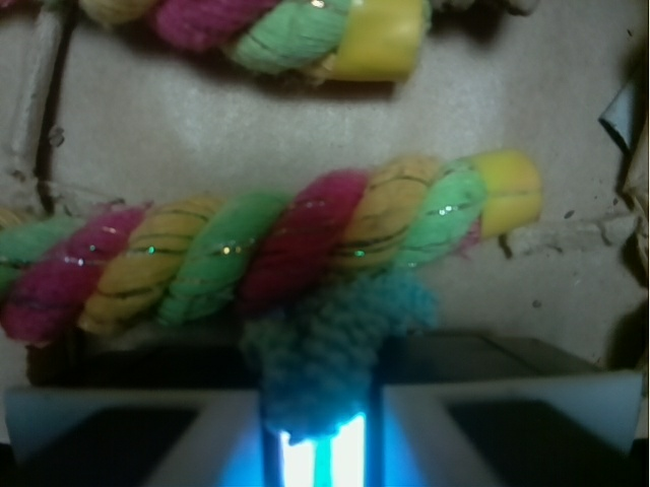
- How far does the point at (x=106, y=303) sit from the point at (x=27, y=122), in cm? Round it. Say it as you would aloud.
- three centimetres
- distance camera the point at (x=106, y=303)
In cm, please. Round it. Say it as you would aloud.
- four centimetres
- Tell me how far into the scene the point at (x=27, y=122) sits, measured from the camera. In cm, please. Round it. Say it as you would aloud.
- five centimetres
